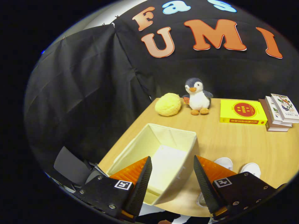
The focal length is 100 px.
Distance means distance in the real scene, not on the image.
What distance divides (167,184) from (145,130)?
25.6 cm

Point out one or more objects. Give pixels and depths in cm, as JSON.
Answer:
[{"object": "yellow fuzzy ball", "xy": [168, 104], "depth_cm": 58.0}, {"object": "flat yellow book", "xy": [242, 112], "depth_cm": 34.6}, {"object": "plush penguin", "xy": [197, 96], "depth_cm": 49.9}, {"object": "wooden tabletop", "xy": [242, 143], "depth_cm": 26.5}, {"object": "storage box", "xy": [154, 146], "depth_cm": 41.5}]

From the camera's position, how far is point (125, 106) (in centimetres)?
109.3

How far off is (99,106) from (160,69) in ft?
2.31

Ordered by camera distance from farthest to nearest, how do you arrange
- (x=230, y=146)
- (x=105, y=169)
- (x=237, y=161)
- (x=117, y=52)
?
(x=117, y=52) > (x=105, y=169) > (x=230, y=146) > (x=237, y=161)

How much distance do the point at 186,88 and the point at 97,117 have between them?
2.841 feet

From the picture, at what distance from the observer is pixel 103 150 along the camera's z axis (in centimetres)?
101.3

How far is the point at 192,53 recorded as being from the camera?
553mm

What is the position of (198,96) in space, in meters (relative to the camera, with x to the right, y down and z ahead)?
(0.259, -0.100, 0.496)

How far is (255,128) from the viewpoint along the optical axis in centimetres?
26.9

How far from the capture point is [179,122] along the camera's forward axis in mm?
547

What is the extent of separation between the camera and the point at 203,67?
0.58 meters

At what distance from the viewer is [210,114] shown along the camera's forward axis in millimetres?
487

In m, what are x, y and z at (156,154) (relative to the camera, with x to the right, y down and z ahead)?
(0.026, 0.217, 0.421)

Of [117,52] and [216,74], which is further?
[117,52]

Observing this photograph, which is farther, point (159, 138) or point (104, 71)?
point (104, 71)

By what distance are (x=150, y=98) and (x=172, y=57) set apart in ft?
2.02

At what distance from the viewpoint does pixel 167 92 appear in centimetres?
101.6
